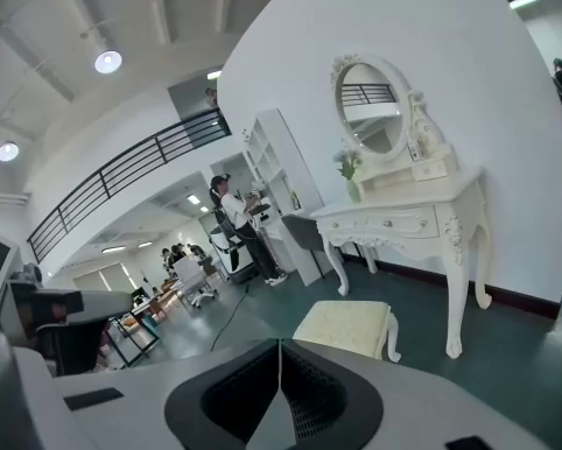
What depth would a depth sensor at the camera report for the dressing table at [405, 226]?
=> I'd say 0.61 meters.
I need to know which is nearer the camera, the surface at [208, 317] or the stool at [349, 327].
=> Going with the stool at [349, 327].
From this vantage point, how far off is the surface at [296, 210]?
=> Looks like 2.56 meters.
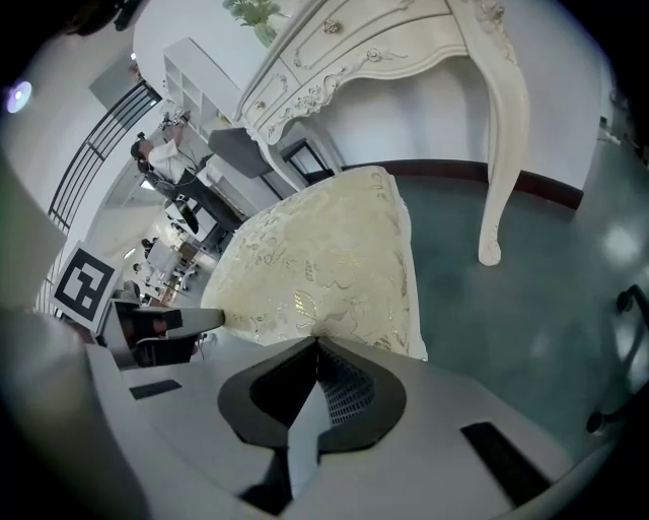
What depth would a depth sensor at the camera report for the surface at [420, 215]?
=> I'd say 0.60 meters.
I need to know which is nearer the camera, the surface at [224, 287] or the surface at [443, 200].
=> Going with the surface at [224, 287].
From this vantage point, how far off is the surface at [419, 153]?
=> Looks like 0.61 meters.
